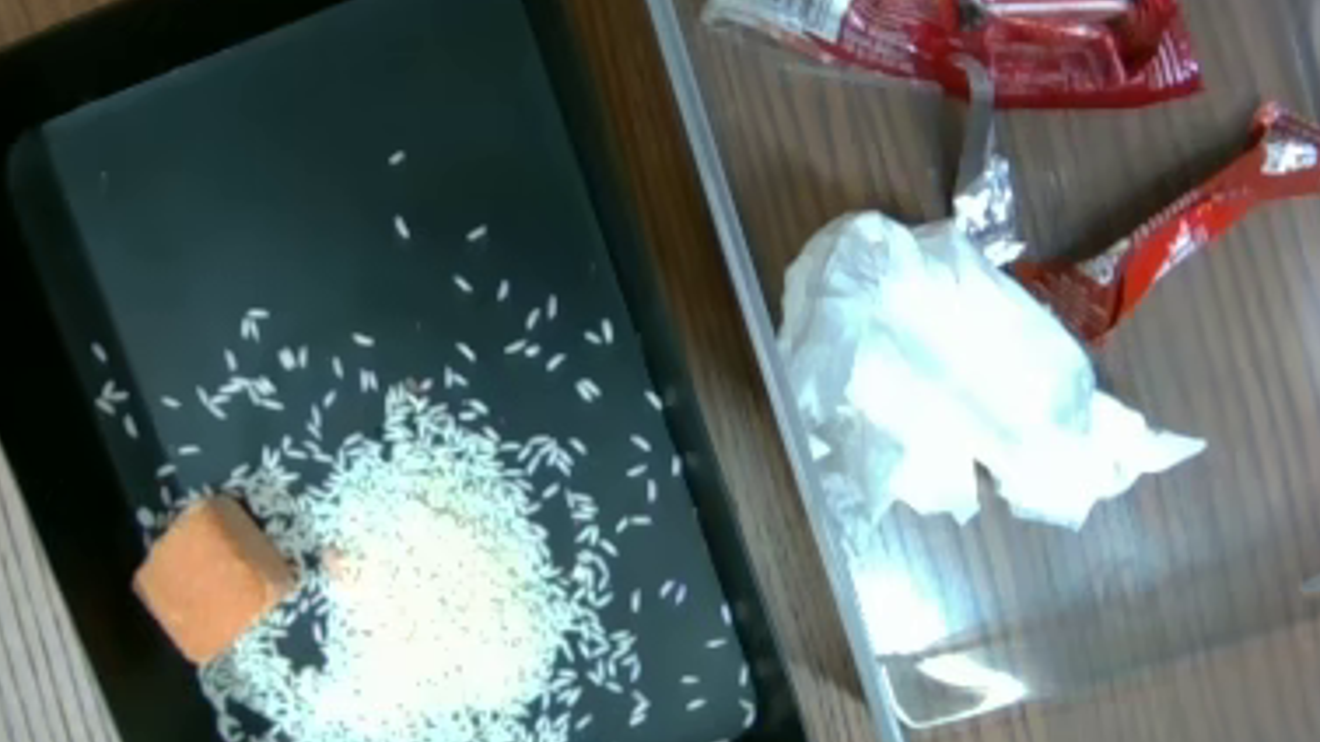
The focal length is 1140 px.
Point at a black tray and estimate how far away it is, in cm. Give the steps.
Pixel: (155, 187)
Endpoints: (52, 568), (667, 323)
Span in pixels = sqrt((667 - 52)**2 + (568 - 323)**2) = 662 px
Physical span ~ 19.1 cm
Depth = focal length * physical span / span in pixels = 1140 * 19.1 / 662 = 32.9 cm
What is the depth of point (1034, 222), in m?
0.32
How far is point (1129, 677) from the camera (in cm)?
33.8
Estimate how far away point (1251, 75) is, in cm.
31.0
